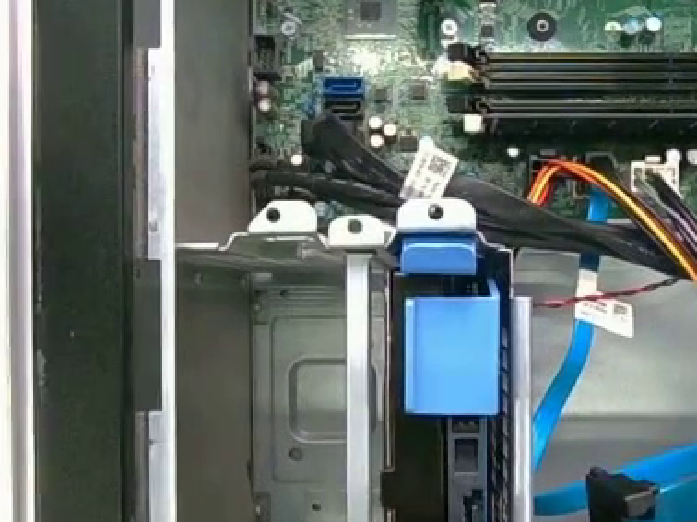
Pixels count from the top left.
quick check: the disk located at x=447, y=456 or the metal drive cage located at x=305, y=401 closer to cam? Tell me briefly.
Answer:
Closer: the disk
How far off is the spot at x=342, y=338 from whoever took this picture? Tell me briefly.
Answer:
Somewhere near 31.8 cm.
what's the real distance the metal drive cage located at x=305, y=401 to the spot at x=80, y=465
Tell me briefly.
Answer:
They're about 17.1 cm apart.
